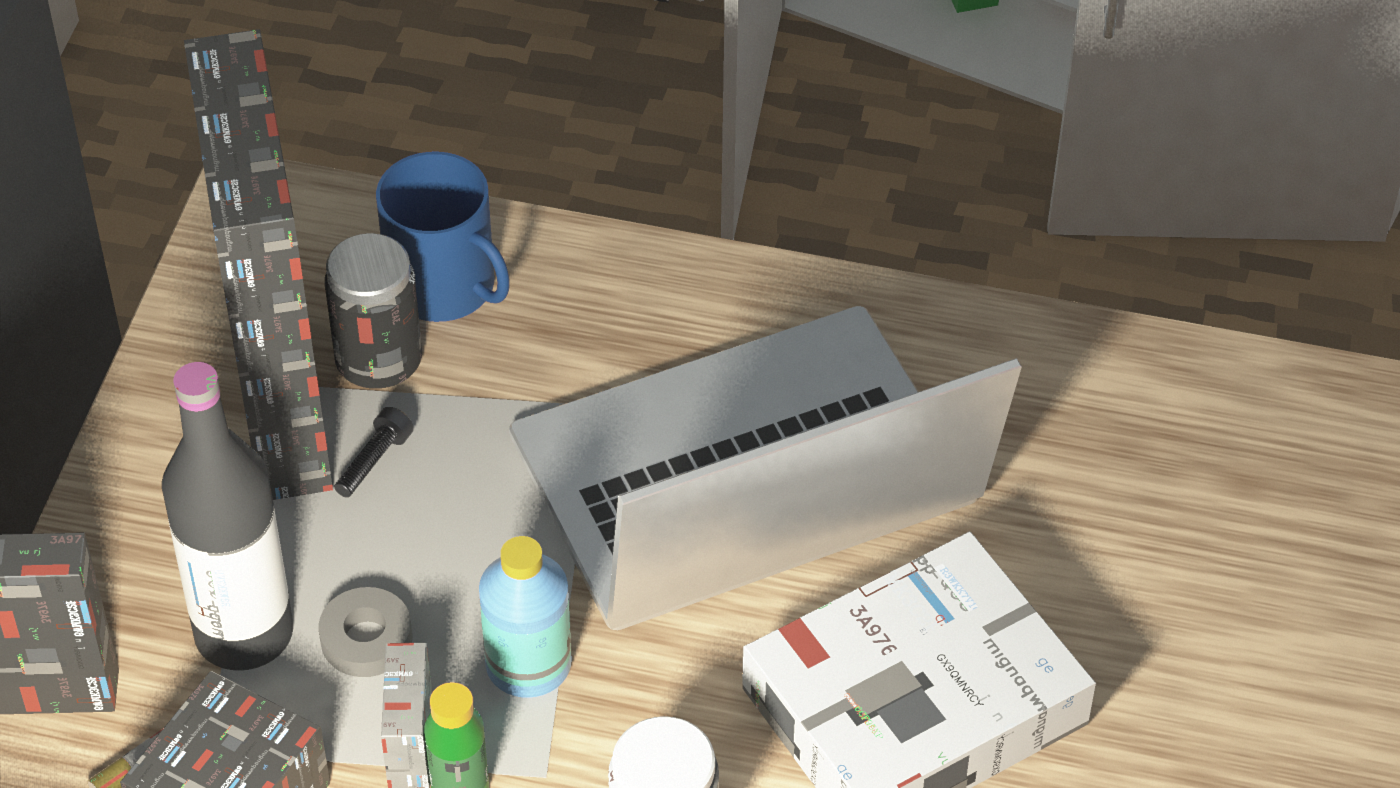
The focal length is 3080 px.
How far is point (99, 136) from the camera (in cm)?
354.8
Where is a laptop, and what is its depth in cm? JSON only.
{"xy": [764, 486], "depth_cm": 224.3}
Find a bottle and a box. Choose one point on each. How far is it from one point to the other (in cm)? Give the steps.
Bottle: at (525, 620), depth ~ 223.5 cm
Box: at (919, 678), depth ~ 225.6 cm
Offset in the image plane ~ 29.1 cm
Depth offset = 225.6 - 223.5 = 2.1 cm
Distance = sqrt(offset in the image plane**2 + depth offset**2) = sqrt(29.1**2 + 2.1**2) = 29.2 cm
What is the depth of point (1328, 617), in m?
2.362
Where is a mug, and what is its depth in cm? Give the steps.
Location: (451, 252)
Edges: (421, 153), (459, 317)
Size in pixels = sqrt((459 - 421)**2 + (317 - 153)**2) = 168 px
Physical size ~ 13.8 cm
Distance = focal length * physical size / size in pixels = 3080 * 13.8 / 168 = 253.0 cm
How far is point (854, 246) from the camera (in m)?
3.448
